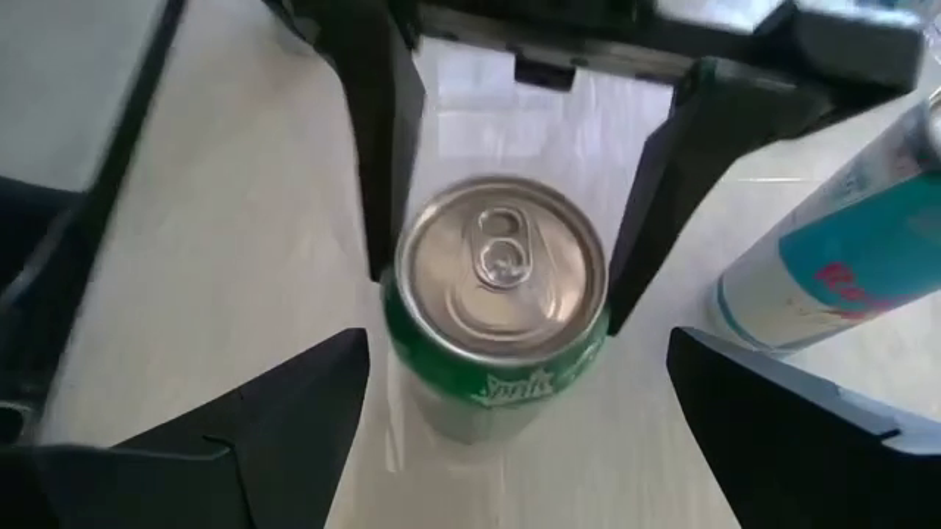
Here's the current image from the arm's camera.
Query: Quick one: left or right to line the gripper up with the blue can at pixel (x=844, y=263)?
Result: right
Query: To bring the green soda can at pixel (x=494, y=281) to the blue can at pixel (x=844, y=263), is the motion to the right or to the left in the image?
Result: right
